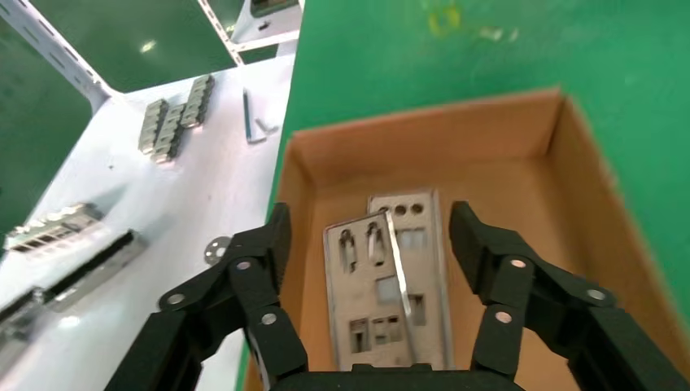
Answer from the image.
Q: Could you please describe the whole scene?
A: A black two-fingered gripper is positioned over an open brown box that holds flat metal plates with cut-out holes. The box rests on a green surface, and to the left is a white surface with several metal parts on it. A darker green floor is visible in the upper left.
Q: Give me the range from the camera to the top plate seen at (370, 285). Round it.
A: That's 22 centimetres.
Q: Please verify whether the lens is less than 10 centimetres from the box seen at (456, 138). Write 1 for yes and 0 for no.
A: 0
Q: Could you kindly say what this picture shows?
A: The picture shows a black gripper reaching over a brown box of metal plates on a green surface, with more metal parts on a white surface beside it.
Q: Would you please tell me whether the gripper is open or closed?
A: The gripper is open.
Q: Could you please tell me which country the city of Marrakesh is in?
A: Marrakesh is in Morocco.
